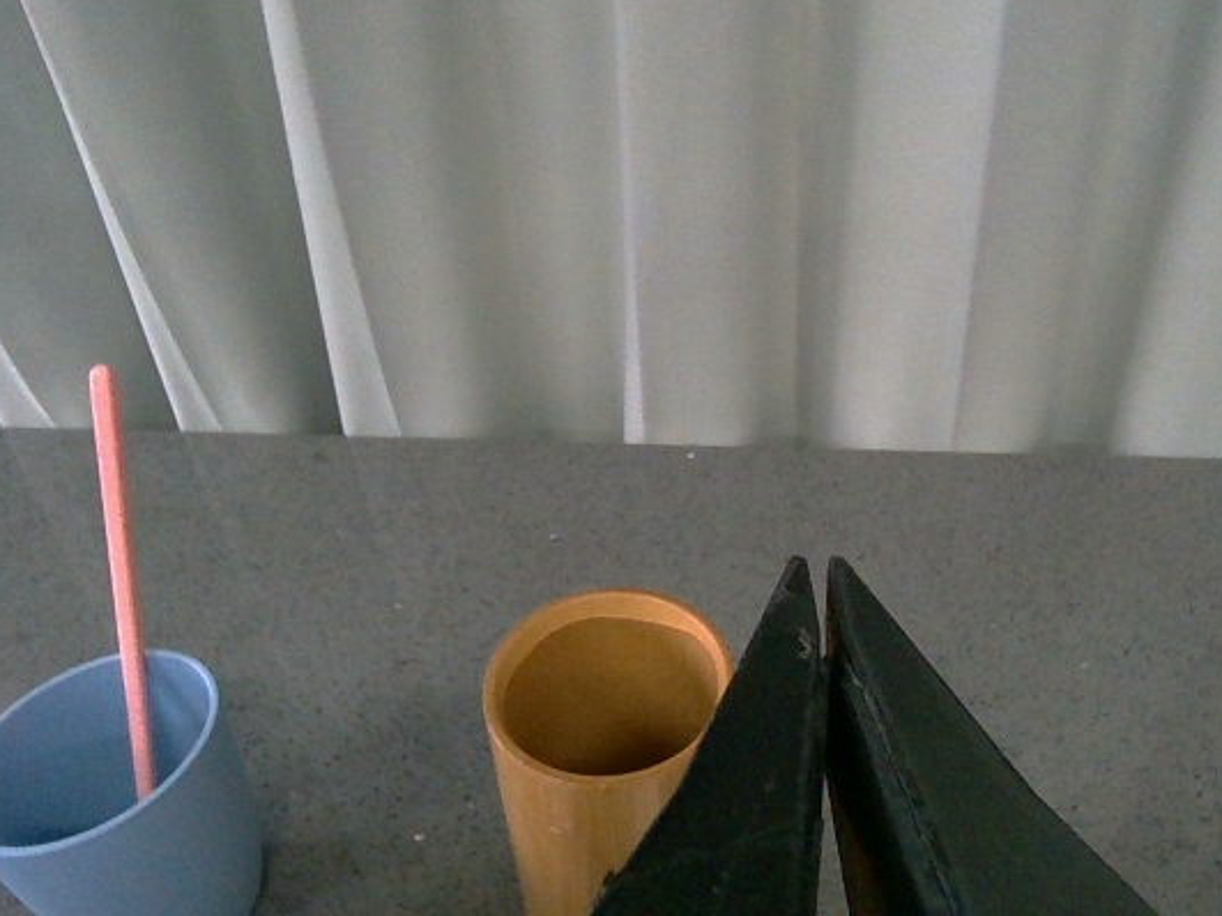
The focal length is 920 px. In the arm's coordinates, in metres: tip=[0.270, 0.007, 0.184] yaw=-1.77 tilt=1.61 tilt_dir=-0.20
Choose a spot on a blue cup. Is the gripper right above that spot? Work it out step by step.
Blue cup: at (74, 845)
Where the gripper would land: below the image
Gap right in the image: about -0.209 m
Gap up in the image: about 0.097 m
Image right, in the arm's axes = (cos(yaw), sin(yaw)) = (cos(-1.77), sin(-1.77)) = (-0.198, -0.980)
Image up, in the arm's axes = (-sin(yaw), cos(yaw)) = (0.980, -0.198)
Move = gap right * image right + gap up * image up = -0.209 * (-0.198, -0.980) + 0.097 * (0.980, -0.198) = (0.136, 0.186) m
Target = tip + move = (0.270, 0.007) + (0.136, 0.186) = (0.406, 0.193) m
Distance to move = sqrt(0.136^2 + 0.186^2) = 0.230 m
Lined up (within 0.02 m)? 0.230 >= 0.02, so no
